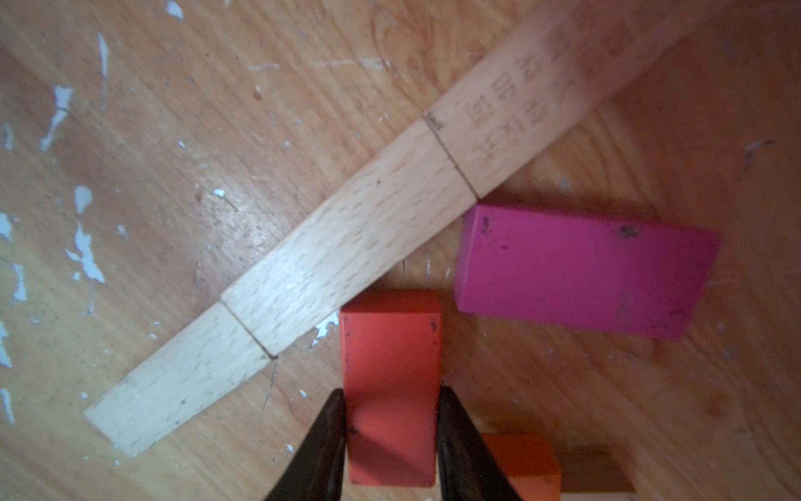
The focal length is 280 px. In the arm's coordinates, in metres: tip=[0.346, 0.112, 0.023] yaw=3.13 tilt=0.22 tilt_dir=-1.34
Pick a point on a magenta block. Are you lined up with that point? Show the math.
Magenta block: pixel (585, 268)
Spot straight below the gripper: (394, 405)
Error right in the image ≈ 0.050 m
Error up in the image ≈ 0.050 m
Image right, in the arm's axes = (cos(yaw), sin(yaw)) = (cos(3.13), sin(3.13)) = (-1.000, 0.012)
Image up, in the arm's axes = (-sin(yaw), cos(yaw)) = (-0.012, -1.000)
Move = error right * image right + error up * image up = 0.050 * (-1.000, 0.012) + 0.050 * (-0.012, -1.000) = (-0.051, -0.049) m
Target = tip + move = (0.346, 0.112) + (-0.051, -0.049) = (0.295, 0.063) m
Length of the move = sqrt((-0.051)^2 + (-0.049)^2) = 0.071 m
Lined up (within 0.02 m)? 0.071 >= 0.02, so no
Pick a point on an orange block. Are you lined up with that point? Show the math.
Orange block: pixel (520, 459)
Spot straight below the gripper: (394, 405)
Error right in the image ≈ 0.043 m
Error up in the image ≈ -0.019 m
Image right, in the arm's axes = (cos(yaw), sin(yaw)) = (cos(3.13), sin(3.13)) = (-1.000, 0.012)
Image up, in the arm's axes = (-sin(yaw), cos(yaw)) = (-0.012, -1.000)
Move = error right * image right + error up * image up = 0.043 * (-1.000, 0.012) + (-0.019) * (-0.012, -1.000) = (-0.043, 0.020) m
Target = tip + move = (0.346, 0.112) + (-0.043, 0.020) = (0.303, 0.132) m
Length of the move = sqrt((-0.043)^2 + 0.020^2) = 0.047 m
Lined up (within 0.02 m)? 0.047 >= 0.02, so no
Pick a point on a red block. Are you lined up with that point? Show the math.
Red block: pixel (390, 338)
Spot straight below the gripper: (394, 405)
Error right in the image ≈ 0.000 m
Error up in the image ≈ 0.028 m
Image right, in the arm's axes = (cos(yaw), sin(yaw)) = (cos(3.13), sin(3.13)) = (-1.000, 0.012)
Image up, in the arm's axes = (-sin(yaw), cos(yaw)) = (-0.012, -1.000)
Move = error right * image right + error up * image up = 0.000 * (-1.000, 0.012) + 0.028 * (-0.012, -1.000) = (0.000, -0.028) m
Target = tip + move = (0.346, 0.112) + (0.000, -0.028) = (0.346, 0.084) m
Length of the move = sqrt(0.000^2 + (-0.028)^2) = 0.028 m
Lined up (within 0.02 m)? 0.028 >= 0.02, so no
